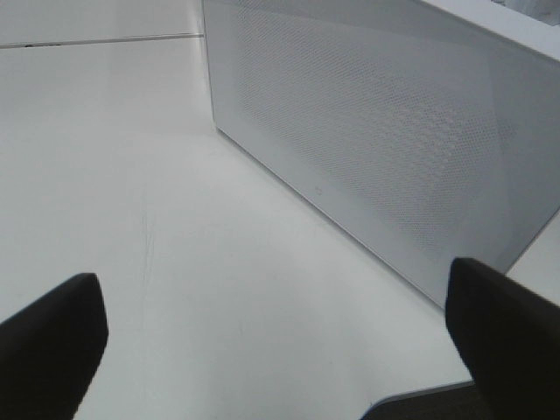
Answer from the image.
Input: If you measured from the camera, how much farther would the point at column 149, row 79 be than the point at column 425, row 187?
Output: The point at column 149, row 79 is farther from the camera than the point at column 425, row 187 by 290 mm.
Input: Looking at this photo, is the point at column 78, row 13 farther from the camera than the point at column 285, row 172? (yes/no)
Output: yes
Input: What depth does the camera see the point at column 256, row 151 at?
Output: The estimated depth of the point at column 256, row 151 from the camera is 501 mm.
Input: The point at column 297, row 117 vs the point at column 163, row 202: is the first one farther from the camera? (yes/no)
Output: no
